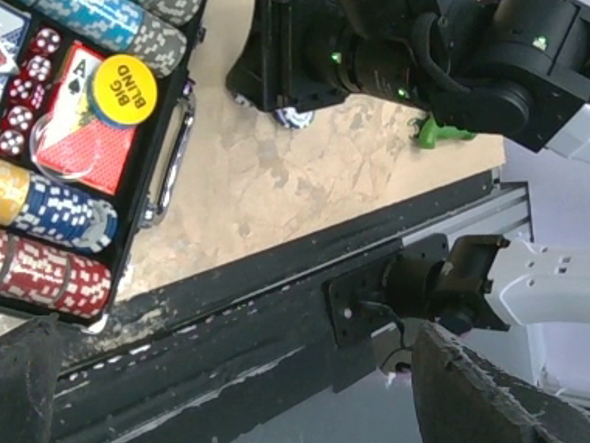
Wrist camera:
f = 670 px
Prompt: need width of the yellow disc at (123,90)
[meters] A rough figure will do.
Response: 0.05

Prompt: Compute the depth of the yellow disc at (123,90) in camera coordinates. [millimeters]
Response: 480

